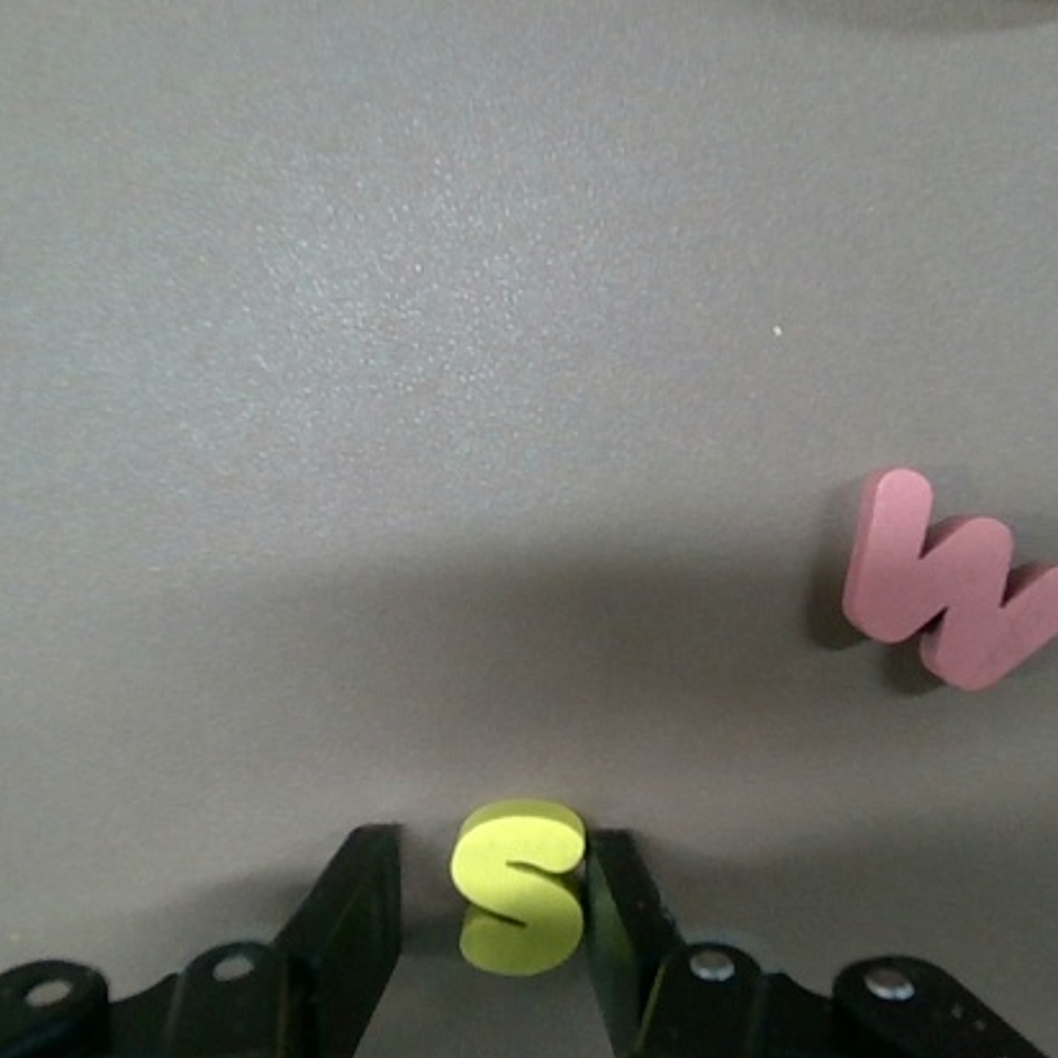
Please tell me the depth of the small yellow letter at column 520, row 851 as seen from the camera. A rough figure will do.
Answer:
146 millimetres
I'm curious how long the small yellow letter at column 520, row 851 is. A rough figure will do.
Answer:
25 millimetres
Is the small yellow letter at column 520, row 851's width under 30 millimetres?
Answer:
yep
